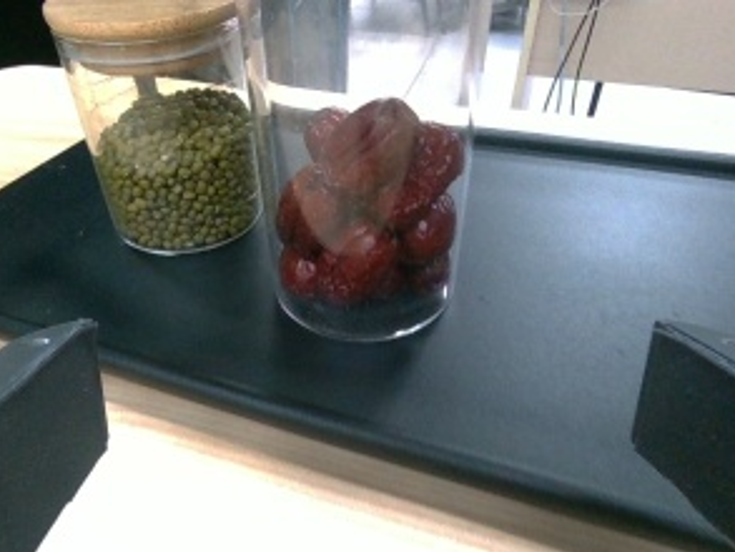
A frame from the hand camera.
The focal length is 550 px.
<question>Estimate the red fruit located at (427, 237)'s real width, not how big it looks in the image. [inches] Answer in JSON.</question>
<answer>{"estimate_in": 0.8}</answer>
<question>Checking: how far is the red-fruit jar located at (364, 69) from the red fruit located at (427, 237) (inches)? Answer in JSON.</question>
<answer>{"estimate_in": 2.1}</answer>
